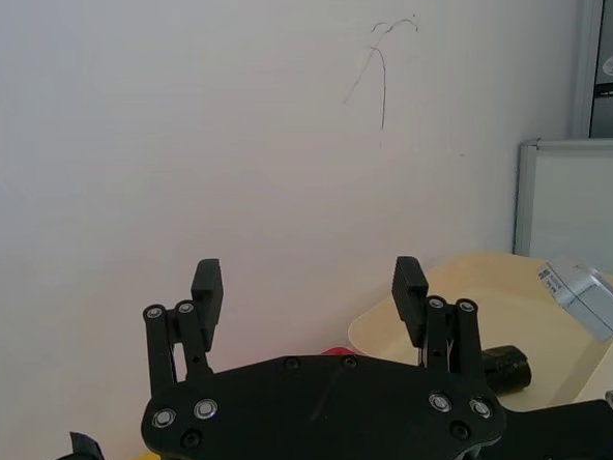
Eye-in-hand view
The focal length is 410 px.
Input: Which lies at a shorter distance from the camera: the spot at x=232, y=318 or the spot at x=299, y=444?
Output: spot at x=299, y=444
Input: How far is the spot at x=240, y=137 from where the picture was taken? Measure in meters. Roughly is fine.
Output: 0.42
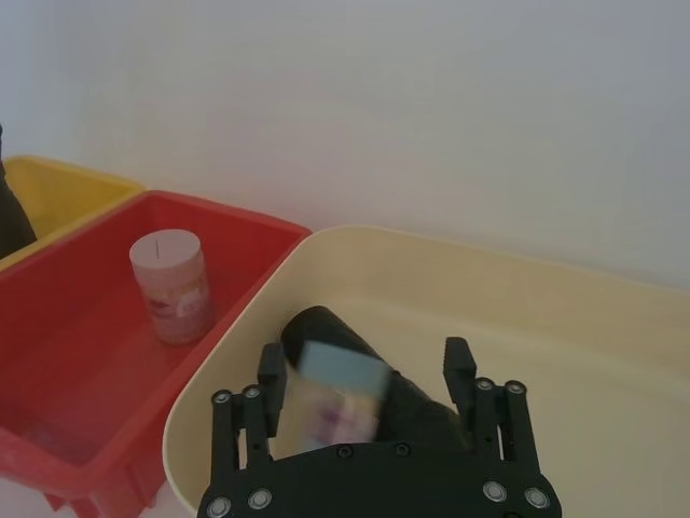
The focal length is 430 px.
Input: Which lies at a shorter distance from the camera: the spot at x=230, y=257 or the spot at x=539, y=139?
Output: spot at x=539, y=139
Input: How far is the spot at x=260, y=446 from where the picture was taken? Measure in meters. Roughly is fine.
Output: 0.13
